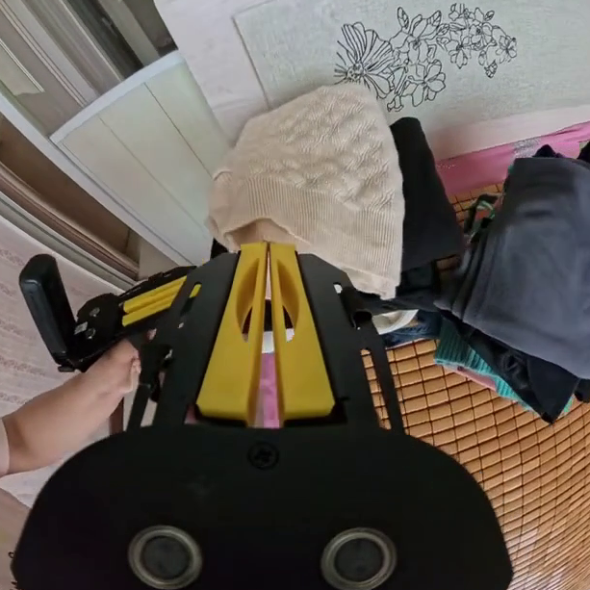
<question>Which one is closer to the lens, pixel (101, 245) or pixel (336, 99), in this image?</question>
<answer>pixel (336, 99)</answer>
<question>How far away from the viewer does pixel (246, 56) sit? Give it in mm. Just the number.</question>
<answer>263</answer>
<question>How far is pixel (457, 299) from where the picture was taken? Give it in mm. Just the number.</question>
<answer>234</answer>
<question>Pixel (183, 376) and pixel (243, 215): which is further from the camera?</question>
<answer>pixel (243, 215)</answer>
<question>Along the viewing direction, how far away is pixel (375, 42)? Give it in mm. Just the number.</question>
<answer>257</answer>
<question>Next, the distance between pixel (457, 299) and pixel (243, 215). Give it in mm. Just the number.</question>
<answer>217</answer>
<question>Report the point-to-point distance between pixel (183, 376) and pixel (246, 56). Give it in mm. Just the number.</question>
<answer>393</answer>
